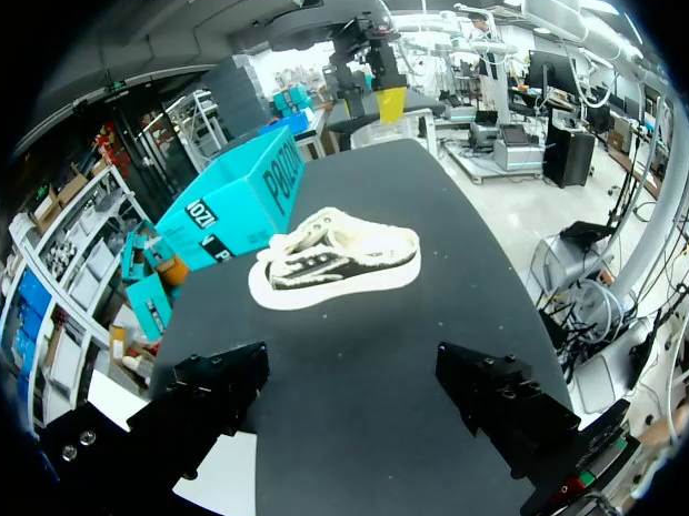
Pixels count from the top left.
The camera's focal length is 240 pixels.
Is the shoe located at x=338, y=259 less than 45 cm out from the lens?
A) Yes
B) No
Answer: A
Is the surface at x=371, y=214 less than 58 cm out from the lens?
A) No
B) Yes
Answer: B
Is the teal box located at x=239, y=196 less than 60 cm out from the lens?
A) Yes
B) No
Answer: A
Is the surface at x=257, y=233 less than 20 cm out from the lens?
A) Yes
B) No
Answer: B
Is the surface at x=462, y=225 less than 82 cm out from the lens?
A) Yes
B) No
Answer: A
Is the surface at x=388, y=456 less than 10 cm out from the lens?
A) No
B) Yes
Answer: A
